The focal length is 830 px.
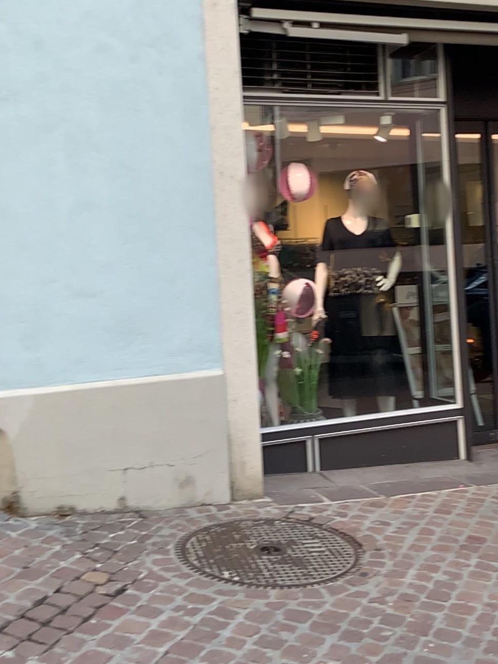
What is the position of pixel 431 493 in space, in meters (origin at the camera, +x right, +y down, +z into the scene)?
(0.90, 0.80, 4.14)

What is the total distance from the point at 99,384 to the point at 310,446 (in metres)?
1.37

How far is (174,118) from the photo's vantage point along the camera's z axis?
12.7ft

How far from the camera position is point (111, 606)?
285cm

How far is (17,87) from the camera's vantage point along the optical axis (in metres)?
3.63

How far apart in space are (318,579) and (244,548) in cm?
39

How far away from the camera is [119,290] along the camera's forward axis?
3827 mm

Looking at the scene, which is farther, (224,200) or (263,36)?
(263,36)

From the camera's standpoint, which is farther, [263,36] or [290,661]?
[263,36]

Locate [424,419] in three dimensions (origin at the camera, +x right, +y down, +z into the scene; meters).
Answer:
(1.03, 0.51, 4.89)

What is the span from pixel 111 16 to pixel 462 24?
1963 mm

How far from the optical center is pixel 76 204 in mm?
3746

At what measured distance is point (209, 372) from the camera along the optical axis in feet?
13.1

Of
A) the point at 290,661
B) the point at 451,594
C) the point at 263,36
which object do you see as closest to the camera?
the point at 290,661

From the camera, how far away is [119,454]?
3829 mm

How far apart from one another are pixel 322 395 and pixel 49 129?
7.24ft

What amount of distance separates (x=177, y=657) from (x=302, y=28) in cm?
313

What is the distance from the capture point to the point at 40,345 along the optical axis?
12.3 feet

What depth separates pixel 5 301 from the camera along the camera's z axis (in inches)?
145

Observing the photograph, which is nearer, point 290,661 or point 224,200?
point 290,661

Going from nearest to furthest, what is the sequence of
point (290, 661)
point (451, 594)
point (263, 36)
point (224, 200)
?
point (290, 661)
point (451, 594)
point (224, 200)
point (263, 36)

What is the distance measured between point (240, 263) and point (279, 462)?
1.21 meters

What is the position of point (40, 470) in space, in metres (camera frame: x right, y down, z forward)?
(-0.90, 0.60, 3.74)
